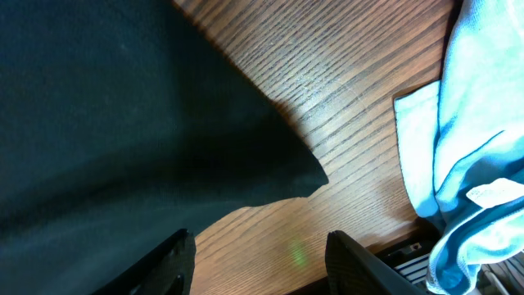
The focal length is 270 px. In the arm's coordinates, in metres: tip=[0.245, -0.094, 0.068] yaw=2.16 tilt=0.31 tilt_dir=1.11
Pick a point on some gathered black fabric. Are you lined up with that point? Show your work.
Gathered black fabric: pixel (148, 143)
Spot straight below the gripper: (239, 123)
Gap right in the picture ≈ -0.053 m
Gap up in the picture ≈ -0.009 m
Picture right, in the arm's axes = (cos(yaw), sin(yaw)) = (cos(2.16), sin(2.16)) = (-0.556, 0.831)
Picture up, in the arm's axes = (-sin(yaw), cos(yaw)) = (-0.831, -0.556)
Move = gap right × picture right + gap up × picture up = -0.053 × (-0.556, 0.831) + (-0.009) × (-0.831, -0.556) = (0.037, -0.039) m
Goal = tip + move = (0.245, -0.094) + (0.037, -0.039) = (0.282, -0.133) m
Length of the move = √(0.037² + (-0.039)²) = 0.054 m
Lined up (within 0.02 m)? 0.054 ≥ 0.02, so no
